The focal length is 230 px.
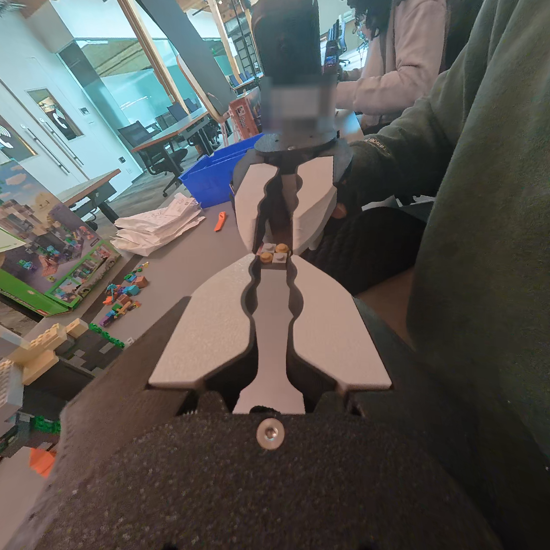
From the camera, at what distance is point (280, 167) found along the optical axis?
0.199m

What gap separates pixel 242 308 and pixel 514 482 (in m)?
0.186

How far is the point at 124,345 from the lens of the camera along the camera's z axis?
329 millimetres

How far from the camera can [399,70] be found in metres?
0.652

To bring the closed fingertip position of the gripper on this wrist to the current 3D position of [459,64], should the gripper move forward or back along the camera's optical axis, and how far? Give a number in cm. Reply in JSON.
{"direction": "forward", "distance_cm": 9.4}

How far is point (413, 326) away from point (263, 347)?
156 mm

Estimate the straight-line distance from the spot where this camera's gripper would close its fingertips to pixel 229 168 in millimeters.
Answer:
515

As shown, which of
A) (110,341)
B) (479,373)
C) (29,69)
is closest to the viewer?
(479,373)

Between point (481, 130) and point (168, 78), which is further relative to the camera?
point (168, 78)

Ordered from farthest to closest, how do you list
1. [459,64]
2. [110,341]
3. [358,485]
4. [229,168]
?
1. [229,168]
2. [110,341]
3. [459,64]
4. [358,485]

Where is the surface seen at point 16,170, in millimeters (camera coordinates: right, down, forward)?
(-522, -210, 466)

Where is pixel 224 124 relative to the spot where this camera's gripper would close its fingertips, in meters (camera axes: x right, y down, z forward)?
(-0.212, -0.624, 0.825)

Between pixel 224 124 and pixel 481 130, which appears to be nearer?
pixel 481 130

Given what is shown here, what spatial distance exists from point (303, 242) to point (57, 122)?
21.092ft

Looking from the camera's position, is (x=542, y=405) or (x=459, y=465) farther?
(x=542, y=405)

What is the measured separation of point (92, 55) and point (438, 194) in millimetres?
7038

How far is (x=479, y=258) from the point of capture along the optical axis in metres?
0.153

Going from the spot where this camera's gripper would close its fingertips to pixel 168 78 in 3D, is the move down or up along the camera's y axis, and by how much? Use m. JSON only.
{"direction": "up", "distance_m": 3.687}

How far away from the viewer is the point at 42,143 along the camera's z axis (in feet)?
13.217

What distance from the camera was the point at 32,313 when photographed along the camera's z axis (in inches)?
47.17

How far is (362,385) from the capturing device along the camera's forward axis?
6.3 cm

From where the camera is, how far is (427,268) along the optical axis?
19.4 cm

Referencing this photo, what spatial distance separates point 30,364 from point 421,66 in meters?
0.997

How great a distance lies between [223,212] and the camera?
60.3 centimetres

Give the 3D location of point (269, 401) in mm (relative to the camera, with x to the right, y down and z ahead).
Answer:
(-5, 122, 223)

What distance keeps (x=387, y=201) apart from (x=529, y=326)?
310 millimetres

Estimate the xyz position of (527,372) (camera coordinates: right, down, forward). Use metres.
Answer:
(0.136, 0.053, 0.124)
